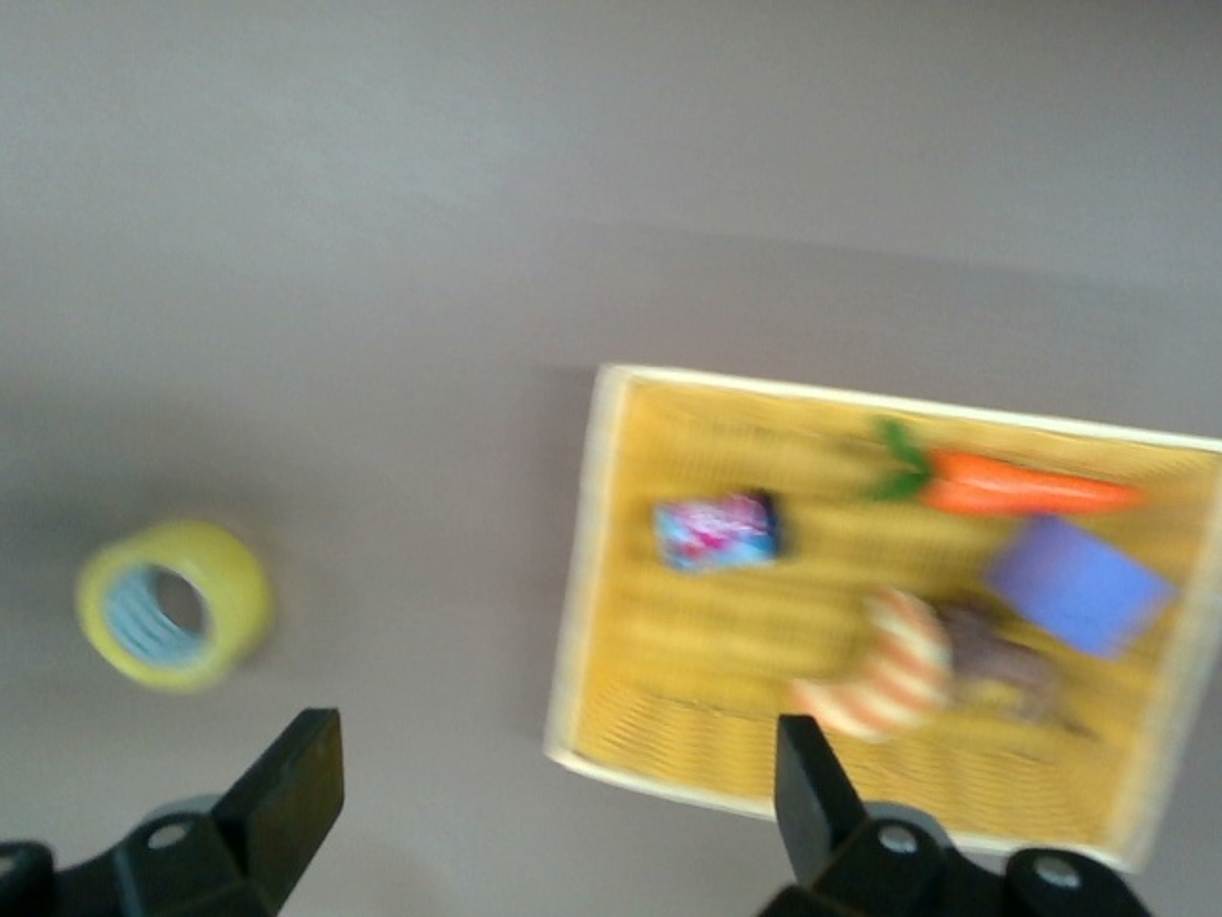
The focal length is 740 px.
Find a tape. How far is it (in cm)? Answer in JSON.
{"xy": [163, 654], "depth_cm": 55.3}
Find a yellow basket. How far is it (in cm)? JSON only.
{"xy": [676, 663], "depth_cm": 54.7}
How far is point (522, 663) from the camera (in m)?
0.560
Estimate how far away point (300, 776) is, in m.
0.129
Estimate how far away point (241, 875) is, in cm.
10.7
